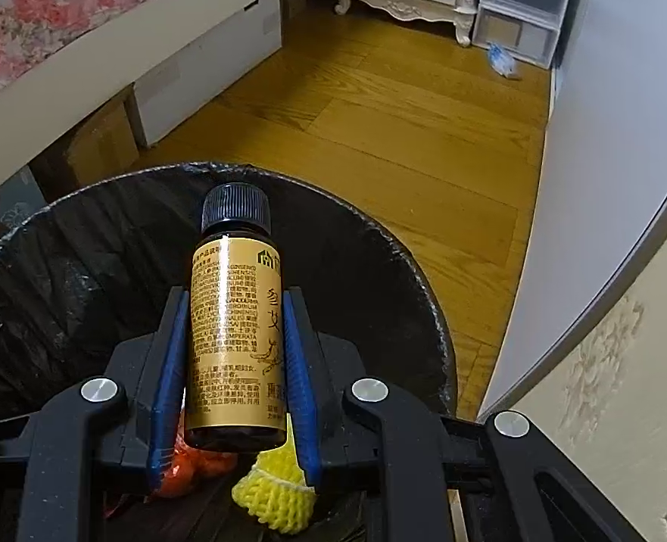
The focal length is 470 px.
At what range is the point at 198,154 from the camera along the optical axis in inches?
43.86

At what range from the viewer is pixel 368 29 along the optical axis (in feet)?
5.12

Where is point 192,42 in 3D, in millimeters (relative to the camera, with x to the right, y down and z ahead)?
(-334, -557, 1008)

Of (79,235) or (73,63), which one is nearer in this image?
(79,235)

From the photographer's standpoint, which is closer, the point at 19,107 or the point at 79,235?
the point at 79,235

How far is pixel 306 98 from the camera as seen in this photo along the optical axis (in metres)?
1.28

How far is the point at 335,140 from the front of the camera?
46.32 inches

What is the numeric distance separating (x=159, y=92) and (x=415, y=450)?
1150 mm

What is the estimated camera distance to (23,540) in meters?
0.04

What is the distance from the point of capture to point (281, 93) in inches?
50.61

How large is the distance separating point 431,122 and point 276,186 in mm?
1078

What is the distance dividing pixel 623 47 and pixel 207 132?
1005mm

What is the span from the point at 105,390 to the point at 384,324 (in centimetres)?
19.7

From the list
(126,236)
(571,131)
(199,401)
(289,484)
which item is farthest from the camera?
(571,131)

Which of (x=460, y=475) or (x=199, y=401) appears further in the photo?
(x=199, y=401)

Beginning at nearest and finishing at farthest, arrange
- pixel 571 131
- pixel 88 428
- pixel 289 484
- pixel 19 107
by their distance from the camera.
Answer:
pixel 88 428 → pixel 289 484 → pixel 19 107 → pixel 571 131

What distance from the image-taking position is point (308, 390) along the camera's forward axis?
3.41 inches

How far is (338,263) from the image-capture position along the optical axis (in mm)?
279

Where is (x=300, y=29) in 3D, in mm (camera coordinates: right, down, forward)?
(-94, -876, 1541)

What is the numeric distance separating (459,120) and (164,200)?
1.15 meters

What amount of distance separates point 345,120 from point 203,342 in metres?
1.21

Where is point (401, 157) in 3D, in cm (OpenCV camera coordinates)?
(17.8, -28.0, 115.6)

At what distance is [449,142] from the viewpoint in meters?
1.21
